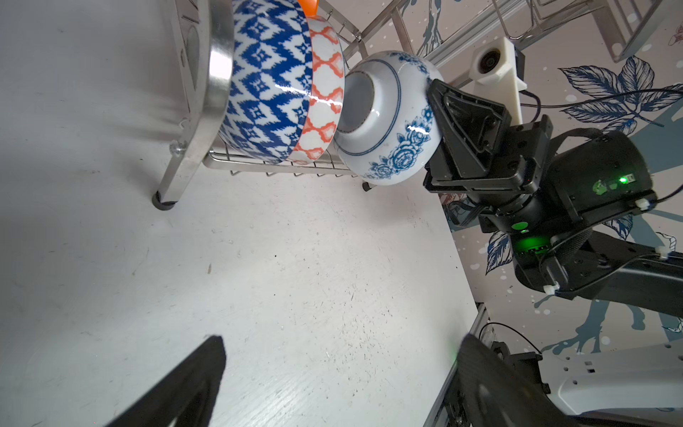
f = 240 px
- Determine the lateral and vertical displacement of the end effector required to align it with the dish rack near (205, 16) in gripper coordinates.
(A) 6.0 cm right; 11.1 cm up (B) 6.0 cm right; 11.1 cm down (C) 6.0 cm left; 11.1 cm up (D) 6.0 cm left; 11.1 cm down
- C
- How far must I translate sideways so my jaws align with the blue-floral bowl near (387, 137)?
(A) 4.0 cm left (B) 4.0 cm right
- B
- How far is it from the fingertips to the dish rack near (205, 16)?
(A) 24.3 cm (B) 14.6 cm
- B
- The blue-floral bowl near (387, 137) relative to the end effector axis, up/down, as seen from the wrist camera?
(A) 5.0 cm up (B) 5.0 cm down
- A
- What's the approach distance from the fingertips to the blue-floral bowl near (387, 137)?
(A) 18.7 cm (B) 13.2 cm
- B
